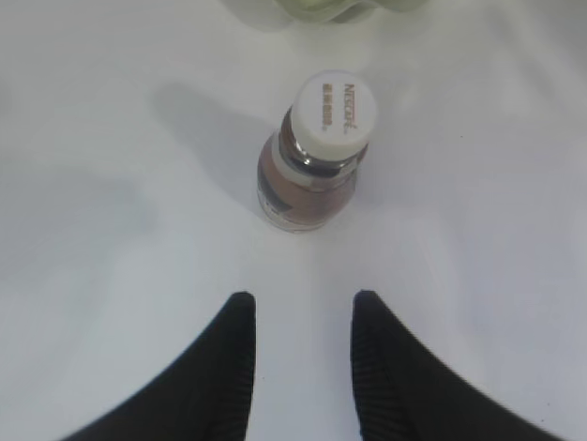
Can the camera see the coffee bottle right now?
yes
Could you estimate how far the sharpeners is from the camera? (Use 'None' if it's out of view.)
None
